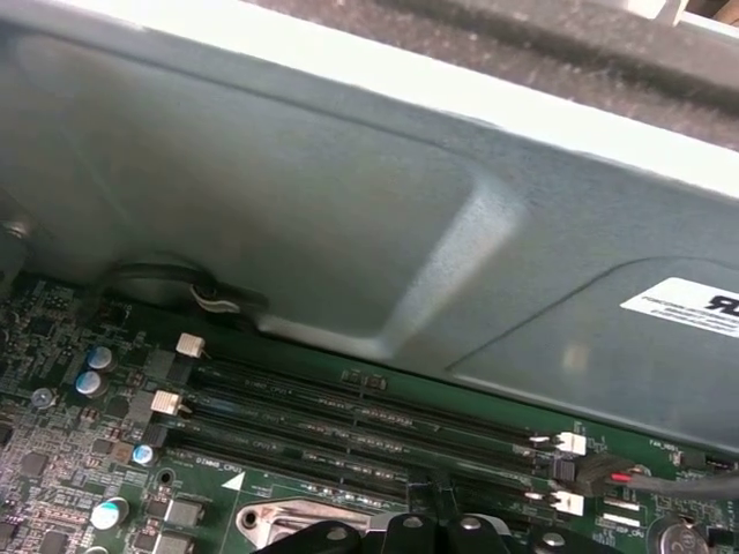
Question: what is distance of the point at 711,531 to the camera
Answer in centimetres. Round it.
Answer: 18

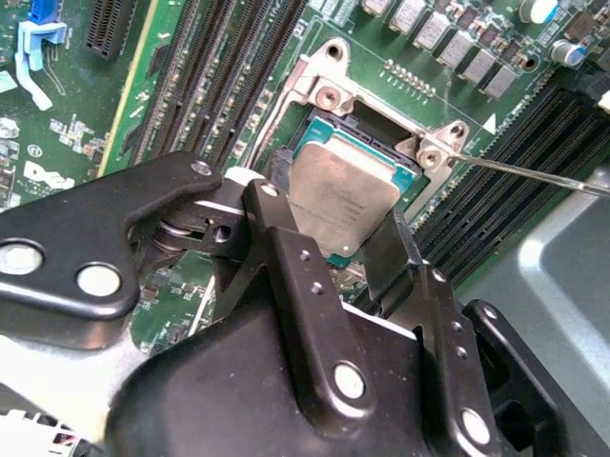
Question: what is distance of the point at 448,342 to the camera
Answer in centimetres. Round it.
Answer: 9

